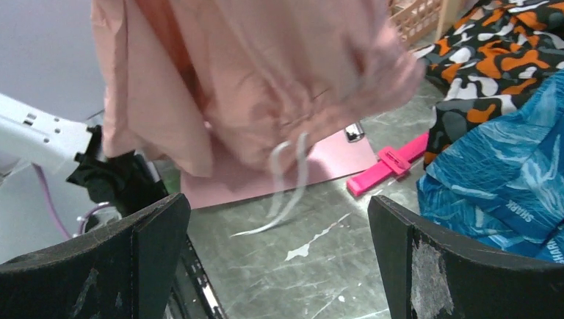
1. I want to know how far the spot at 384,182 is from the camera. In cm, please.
46.9 centimetres.
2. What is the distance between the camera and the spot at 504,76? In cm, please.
37.2 centimetres.
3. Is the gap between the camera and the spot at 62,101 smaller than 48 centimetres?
No.
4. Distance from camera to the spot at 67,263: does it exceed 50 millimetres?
Yes.
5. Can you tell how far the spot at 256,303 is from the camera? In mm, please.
413 millimetres.
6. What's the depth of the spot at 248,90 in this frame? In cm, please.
38.0 centimetres.
